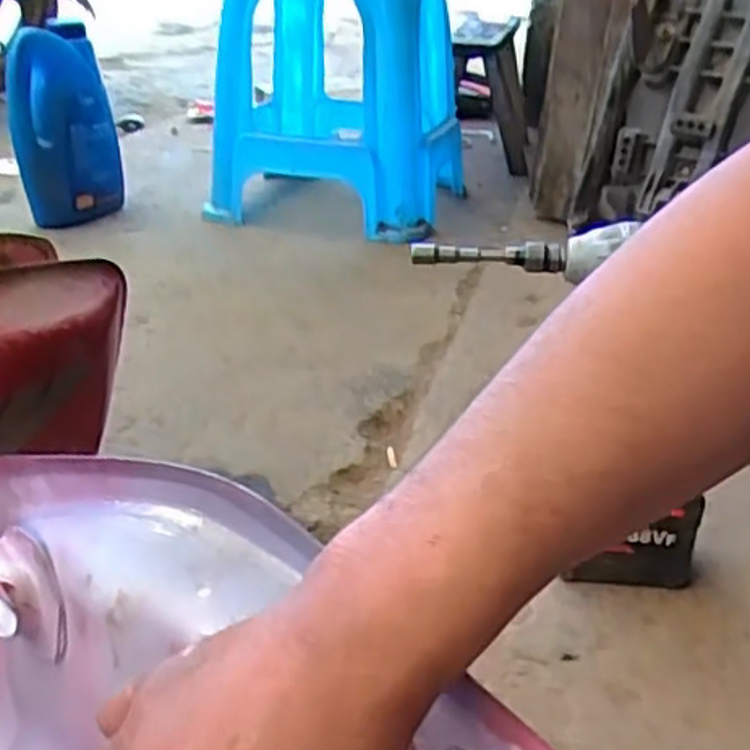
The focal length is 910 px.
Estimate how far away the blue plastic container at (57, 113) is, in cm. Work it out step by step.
Edges: (35, 26), (84, 224)
Real size ~ 32.9 cm
Size in pixels = sqrt((84 - 35)**2 + (224 - 26)**2) = 204 px
Depth = focal length * real size / size in pixels = 910 * 32.9 / 204 = 146.8 cm
